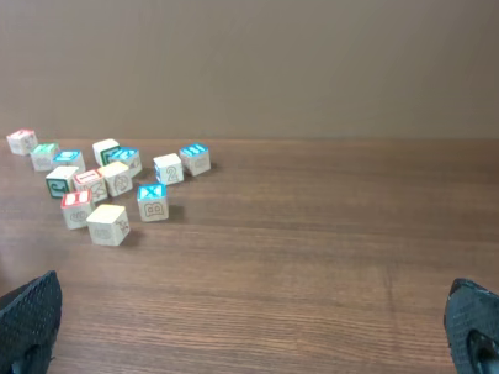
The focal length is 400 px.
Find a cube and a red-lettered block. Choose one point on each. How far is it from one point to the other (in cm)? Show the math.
Cube: pixel (107, 220), depth: about 40.1 cm
Red-lettered block: pixel (89, 180), depth: about 47.6 cm
Gap across the image: about 6.0 cm
Depth gap = 47.6 - 40.1 = 7.5 cm
Straight-line distance = sqrt(gap across the image^2 + depth gap^2) = sqrt(6.0^2 + 7.5^2) = 9.6 cm
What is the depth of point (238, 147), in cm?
60.4
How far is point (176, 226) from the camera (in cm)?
43.1
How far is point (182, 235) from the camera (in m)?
0.417
